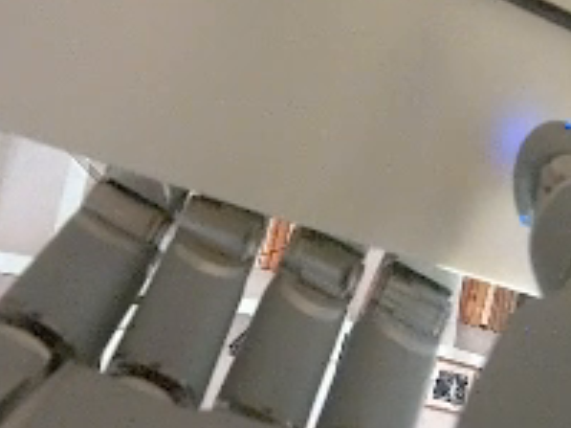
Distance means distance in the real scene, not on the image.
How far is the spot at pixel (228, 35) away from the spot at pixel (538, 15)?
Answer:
0.069m
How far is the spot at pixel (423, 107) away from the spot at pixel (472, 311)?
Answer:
0.883m
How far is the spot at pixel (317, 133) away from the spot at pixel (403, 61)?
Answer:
0.024m
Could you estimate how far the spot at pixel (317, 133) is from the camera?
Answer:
0.130m
